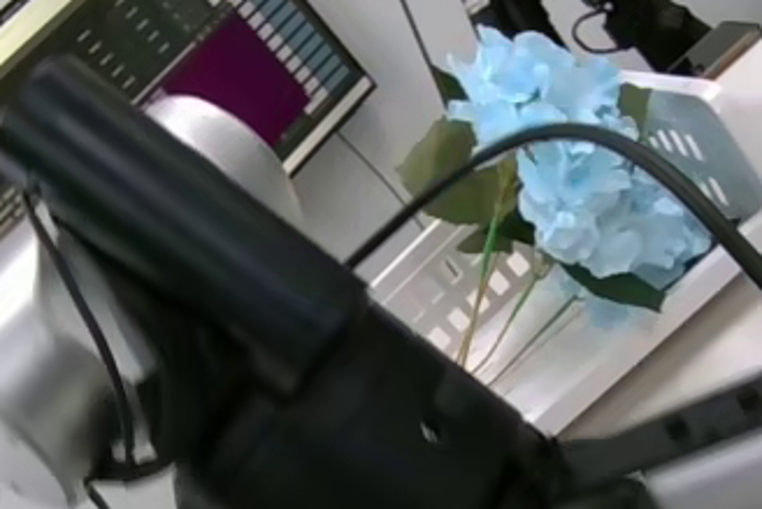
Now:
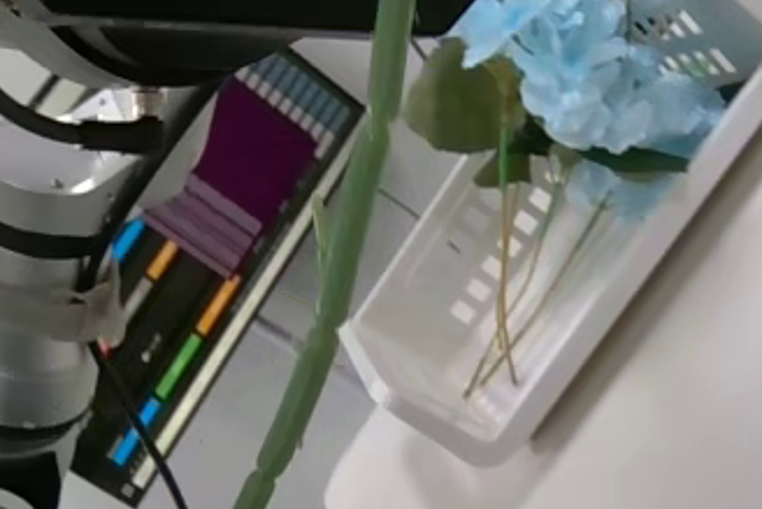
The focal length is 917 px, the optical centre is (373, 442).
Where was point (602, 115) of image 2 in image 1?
[592, 236]
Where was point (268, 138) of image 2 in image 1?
[260, 83]
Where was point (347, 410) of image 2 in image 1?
hidden
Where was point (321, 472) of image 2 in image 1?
hidden
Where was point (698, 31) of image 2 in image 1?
[700, 158]
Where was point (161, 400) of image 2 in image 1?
hidden
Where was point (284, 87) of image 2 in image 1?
[287, 33]
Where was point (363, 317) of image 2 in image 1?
hidden
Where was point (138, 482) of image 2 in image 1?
hidden
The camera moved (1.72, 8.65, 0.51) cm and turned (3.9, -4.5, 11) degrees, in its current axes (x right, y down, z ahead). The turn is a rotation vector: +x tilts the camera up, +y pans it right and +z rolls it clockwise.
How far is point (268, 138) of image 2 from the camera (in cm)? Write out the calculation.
In image 1: (260, 83)
Lens distortion: small
With the camera's turn undone = (260, 83) rotated by (-3.9, 4.5, -11) degrees = (276, 176)
Disparity in y = 176 − 138 = 38 px
Pixels from centre = 176 − 442 = -266 px
Depth = (focal length × move down − pixels from centre × move ahead) / disparity = (917 × 8.65 − (-266) × 0.51) / 38 = (7932.05 − (-135.66)) / 38 = 8067.71 / 38 = 212.3 cm
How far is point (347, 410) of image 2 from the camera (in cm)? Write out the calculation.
In image 1: hidden, so can't triangulate
Depth ≈ 259.4 cm
